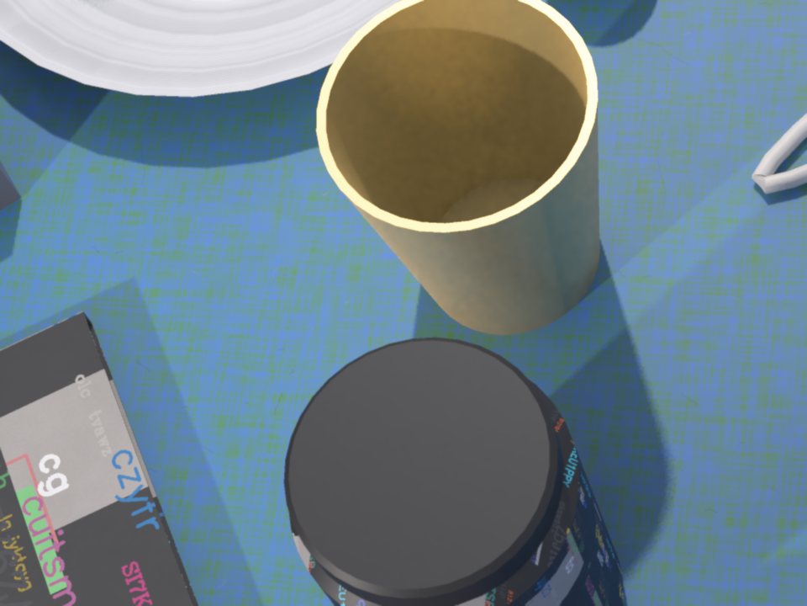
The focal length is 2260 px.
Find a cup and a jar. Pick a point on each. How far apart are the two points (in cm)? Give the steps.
Cup: pixel (472, 151), depth ≈ 80.9 cm
Jar: pixel (444, 486), depth ≈ 64.2 cm
Difference in the image plane ≈ 10.7 cm
Depth difference = 80.9 - 64.2 = 16.7 cm
Total distance = √(difference in the image plane² + depth difference²) = √(10.7² + 16.7²) = 19.8 cm
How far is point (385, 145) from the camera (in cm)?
77.6
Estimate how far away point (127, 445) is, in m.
0.802
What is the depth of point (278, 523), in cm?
78.8
